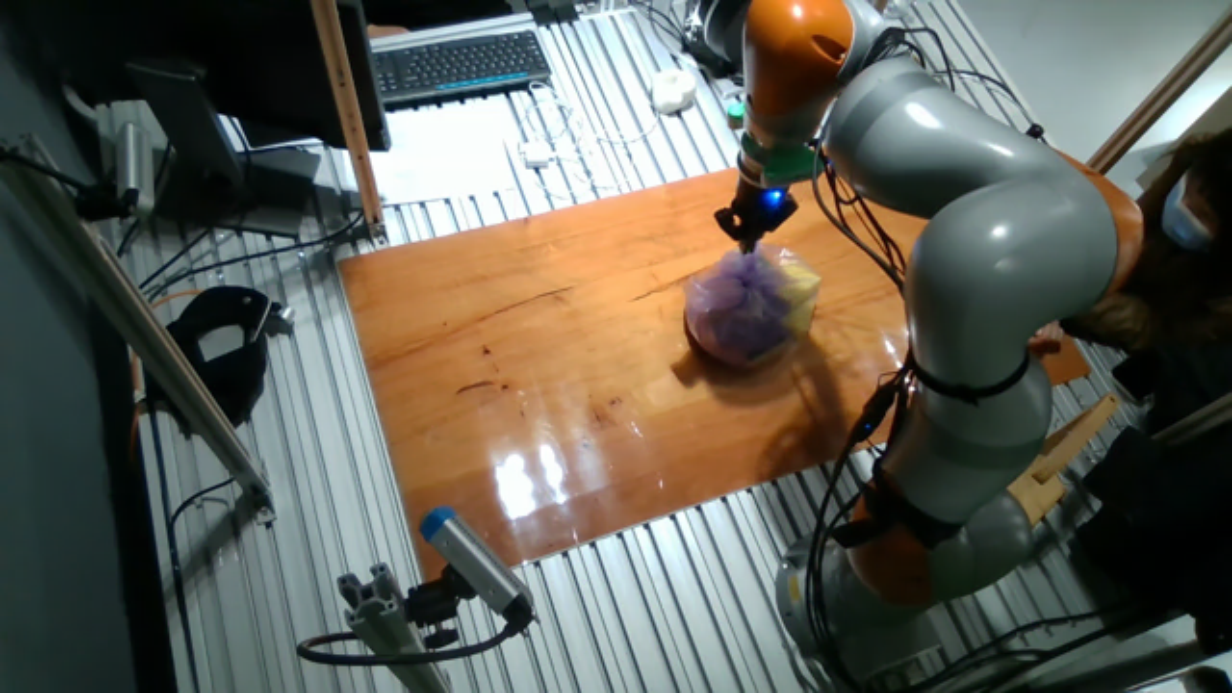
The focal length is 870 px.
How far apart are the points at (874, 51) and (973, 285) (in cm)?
41.4
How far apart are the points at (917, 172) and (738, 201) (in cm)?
41.1
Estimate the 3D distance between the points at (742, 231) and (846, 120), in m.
0.408
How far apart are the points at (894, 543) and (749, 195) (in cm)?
51.7
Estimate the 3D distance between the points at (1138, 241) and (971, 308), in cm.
16.5
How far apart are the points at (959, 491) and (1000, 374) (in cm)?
15.8
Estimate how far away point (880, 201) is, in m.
0.902
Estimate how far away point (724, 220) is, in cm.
125.4
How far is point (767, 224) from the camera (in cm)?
128.5
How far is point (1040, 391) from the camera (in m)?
0.834
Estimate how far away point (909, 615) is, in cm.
98.4
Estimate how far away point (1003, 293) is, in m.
0.734
